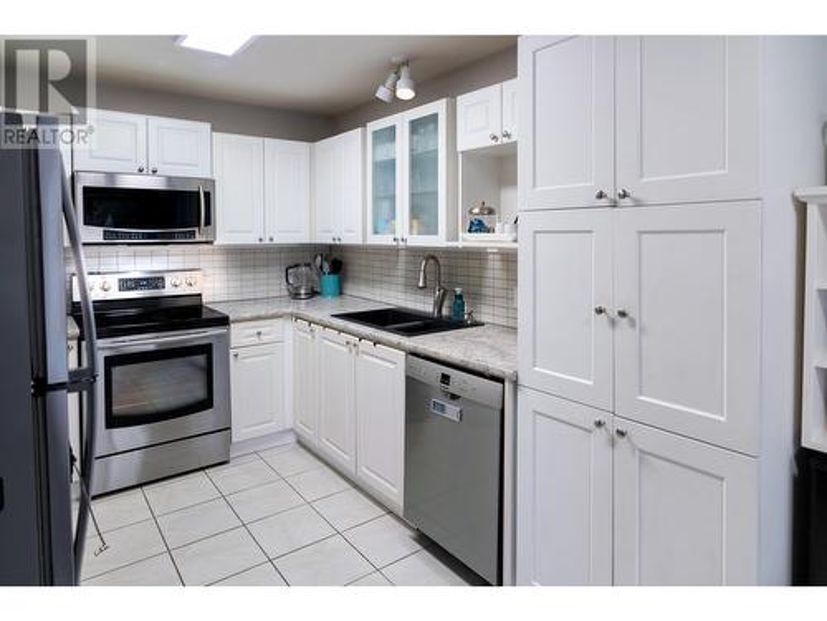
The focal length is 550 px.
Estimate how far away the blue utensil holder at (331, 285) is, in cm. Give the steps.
Edge pixels: (330, 273), (330, 297)
Real size ≈ 19.4 cm
Apparent size = 297 - 273 = 24 px
Distance = focal length · real size / apparent size = 550 · 19.4 / 24 = 444.6 cm
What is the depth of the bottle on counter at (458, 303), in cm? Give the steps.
Edge pixels: (459, 287), (457, 319)
Real size ≈ 18.6 cm
Apparent size = √((459 - 457)² + (319 - 287)²) = 32 px
Distance = focal length · real size / apparent size = 550 · 18.6 / 32 = 319.7 cm
